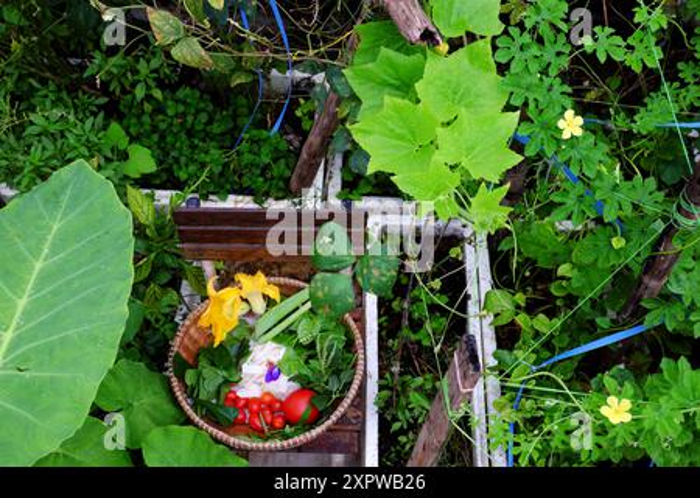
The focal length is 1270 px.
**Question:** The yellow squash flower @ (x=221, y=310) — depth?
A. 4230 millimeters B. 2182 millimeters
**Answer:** B

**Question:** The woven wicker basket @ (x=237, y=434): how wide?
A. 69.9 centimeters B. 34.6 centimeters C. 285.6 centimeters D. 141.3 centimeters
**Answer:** B

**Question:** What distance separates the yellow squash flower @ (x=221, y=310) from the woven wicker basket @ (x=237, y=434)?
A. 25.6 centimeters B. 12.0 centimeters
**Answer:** A

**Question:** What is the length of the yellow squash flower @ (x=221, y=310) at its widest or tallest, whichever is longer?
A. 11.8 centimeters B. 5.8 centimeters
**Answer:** A

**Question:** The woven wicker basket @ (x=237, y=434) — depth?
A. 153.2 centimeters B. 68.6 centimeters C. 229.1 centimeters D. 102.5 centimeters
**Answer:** C

